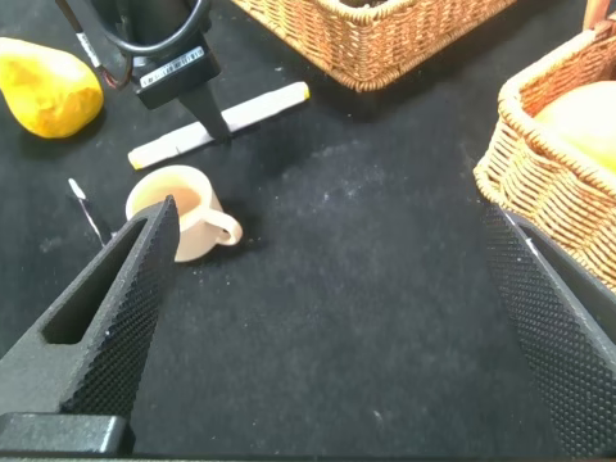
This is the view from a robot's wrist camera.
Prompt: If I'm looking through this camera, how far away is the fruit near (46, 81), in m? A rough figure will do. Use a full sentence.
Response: The fruit near (46, 81) sits 0.33 m from the camera.

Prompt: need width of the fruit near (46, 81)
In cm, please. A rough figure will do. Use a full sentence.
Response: Side to side, the width of the fruit near (46, 81) is about 6 cm.

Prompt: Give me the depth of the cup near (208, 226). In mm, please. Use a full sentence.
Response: In camera coordinates, the cup near (208, 226) has a depth of 261 mm.

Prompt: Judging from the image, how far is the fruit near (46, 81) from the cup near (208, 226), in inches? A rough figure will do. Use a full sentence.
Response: As the crow flies, the fruit near (46, 81) to the cup near (208, 226) is 8 in.

